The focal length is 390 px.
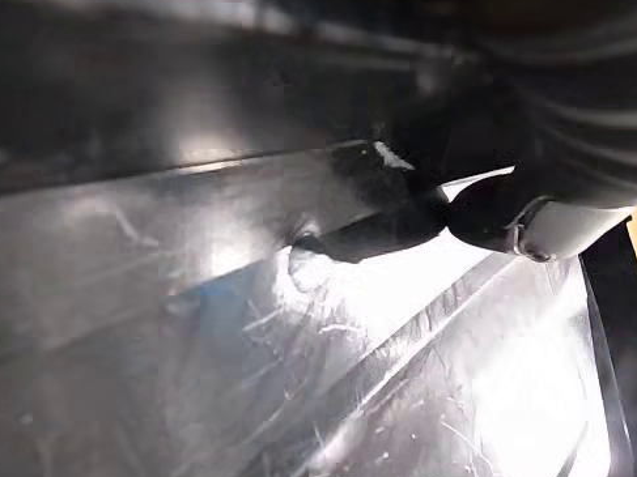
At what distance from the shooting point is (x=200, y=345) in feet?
0.244

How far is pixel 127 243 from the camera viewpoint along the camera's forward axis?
67 mm

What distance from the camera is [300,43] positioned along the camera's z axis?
71mm

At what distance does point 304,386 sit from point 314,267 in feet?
0.088

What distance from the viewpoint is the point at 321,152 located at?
0.089 meters

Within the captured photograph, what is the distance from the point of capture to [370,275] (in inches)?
3.96

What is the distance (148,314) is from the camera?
0.227 ft

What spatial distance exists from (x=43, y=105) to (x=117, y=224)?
19 millimetres

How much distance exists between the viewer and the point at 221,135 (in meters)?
0.073

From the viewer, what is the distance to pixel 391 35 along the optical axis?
68 mm

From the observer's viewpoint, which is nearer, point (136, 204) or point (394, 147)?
point (136, 204)

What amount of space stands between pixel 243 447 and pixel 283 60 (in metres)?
0.074

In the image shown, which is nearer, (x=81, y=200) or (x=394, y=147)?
(x=81, y=200)

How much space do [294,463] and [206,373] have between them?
3.0 centimetres

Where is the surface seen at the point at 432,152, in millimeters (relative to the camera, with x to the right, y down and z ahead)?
(27, -20, 92)

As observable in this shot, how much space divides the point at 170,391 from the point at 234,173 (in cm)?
4.2

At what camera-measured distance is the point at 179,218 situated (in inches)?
2.83

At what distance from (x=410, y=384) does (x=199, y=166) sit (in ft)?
0.264

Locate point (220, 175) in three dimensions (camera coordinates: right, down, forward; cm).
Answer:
(-1.9, -1.2, 7.6)

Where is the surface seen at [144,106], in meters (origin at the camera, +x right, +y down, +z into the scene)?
(-0.027, -0.021, 0.065)
